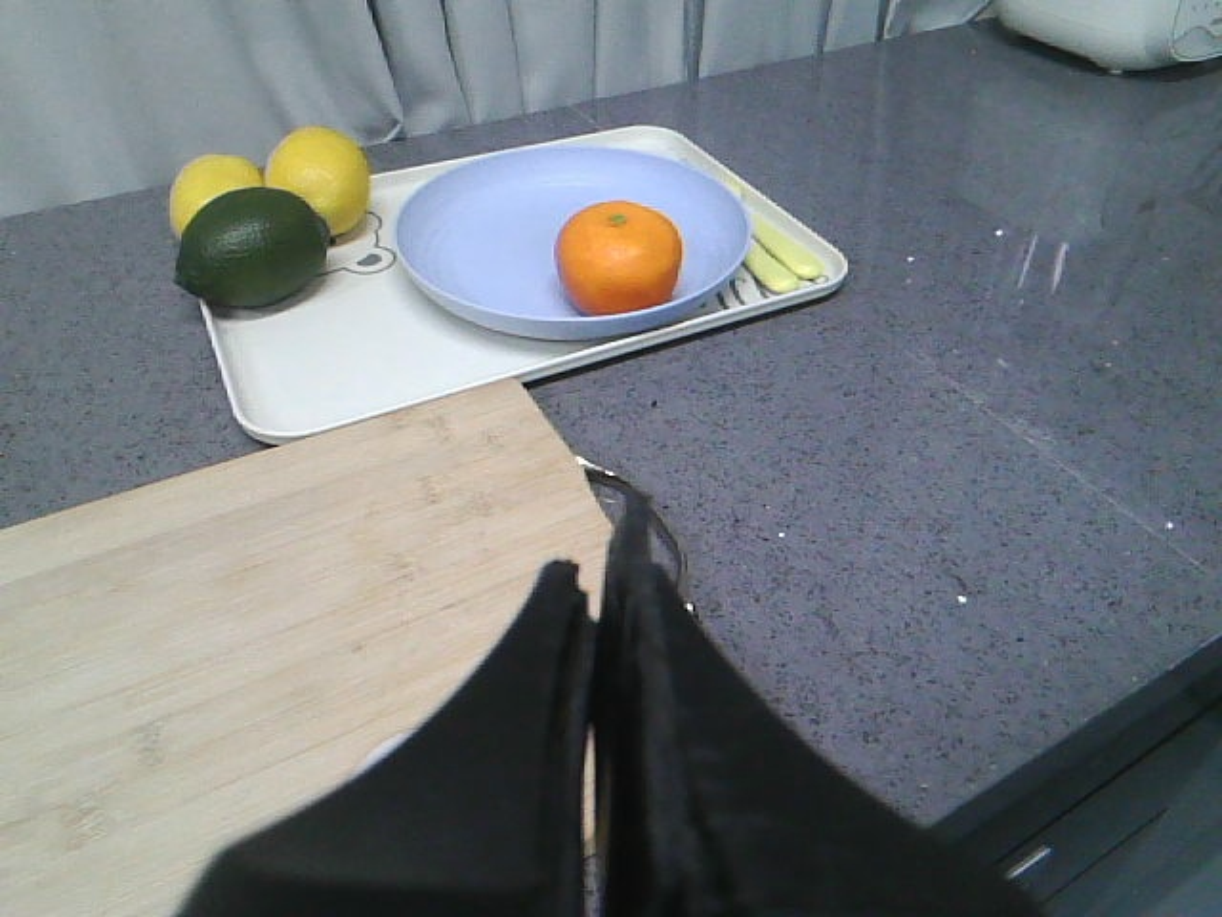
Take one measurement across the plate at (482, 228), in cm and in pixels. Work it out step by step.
Actual span ≈ 21.9 cm
Edges: (398, 242), (749, 242)
Span in the image = 749 - 398 = 351 px
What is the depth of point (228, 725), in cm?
34.1
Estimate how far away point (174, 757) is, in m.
0.330
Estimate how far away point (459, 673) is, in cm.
35.9
